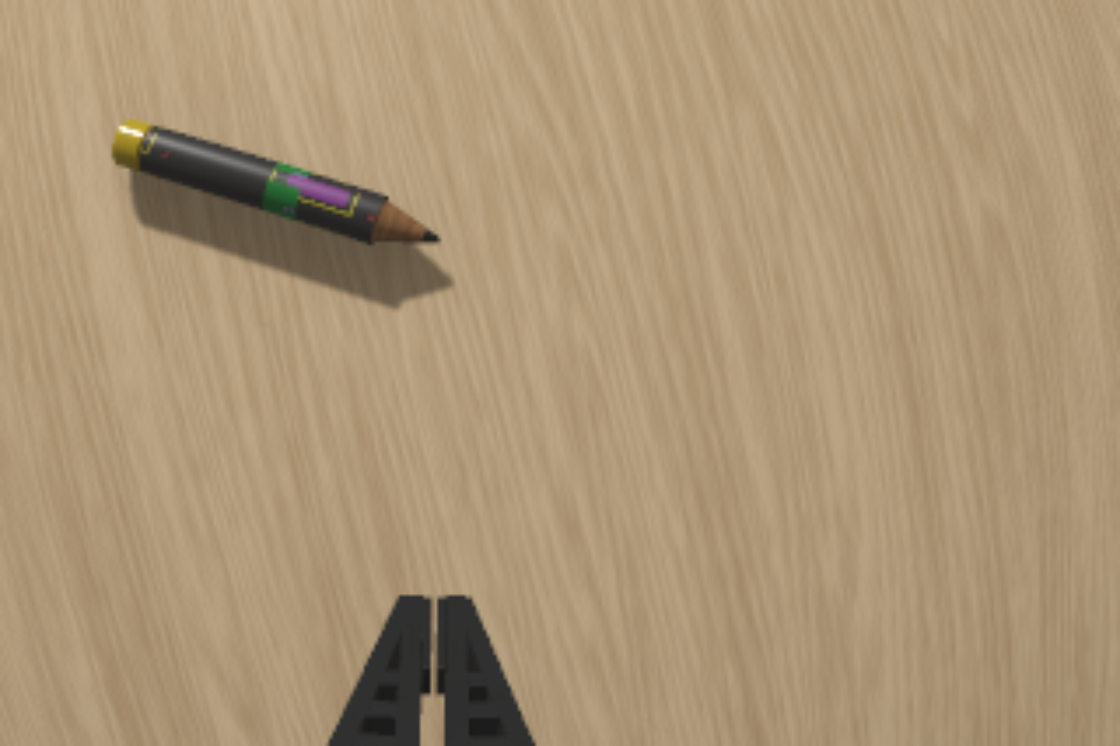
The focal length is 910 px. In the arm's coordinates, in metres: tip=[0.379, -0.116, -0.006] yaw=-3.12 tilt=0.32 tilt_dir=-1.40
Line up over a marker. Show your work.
Marker: at (264, 183)
Going straight down, the gripper lands at: (450, 516)
Offset right in the picture: about -0.045 m
Offset up in the picture: about 0.083 m
Picture right, in the arm's axes = (cos(yaw), sin(yaw)) = (cos(-3.12), sin(-3.12)) = (-1.000, -0.022)
Picture up, in the arm's axes = (-sin(yaw), cos(yaw)) = (0.022, -1.000)
Move = offset right * picture right + offset up * picture up = -0.045 * (-1.000, -0.022) + 0.083 * (0.022, -1.000) = (0.047, -0.082) m
Goal = tip + move = (0.379, -0.116) + (0.047, -0.082) = (0.426, -0.198) m
Distance to move = sqrt(0.047^2 + (-0.082)^2) = 0.095 m
Lined up to begin with (within 0.02 m)? 0.095 >= 0.02, so no
